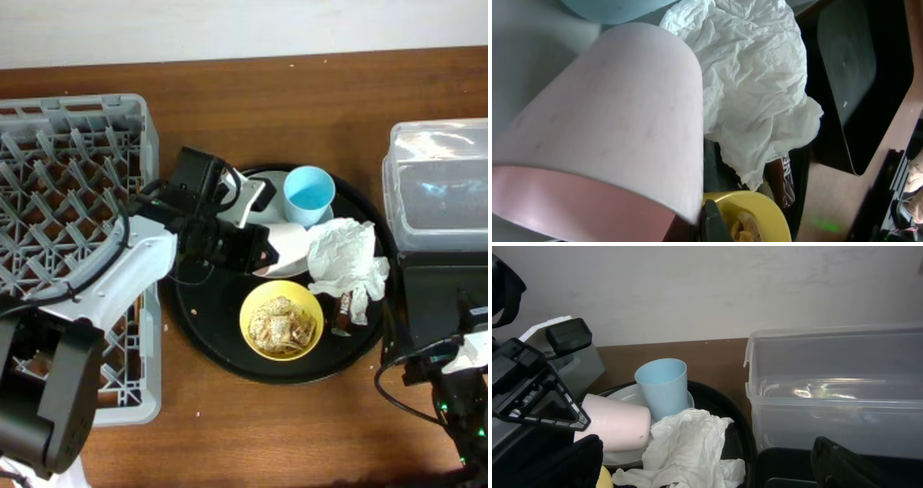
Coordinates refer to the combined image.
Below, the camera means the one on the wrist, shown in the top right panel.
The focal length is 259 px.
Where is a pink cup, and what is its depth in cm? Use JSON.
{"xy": [604, 131], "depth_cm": 7.6}
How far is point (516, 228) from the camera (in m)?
0.12
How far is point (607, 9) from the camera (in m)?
0.13
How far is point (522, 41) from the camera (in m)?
0.13
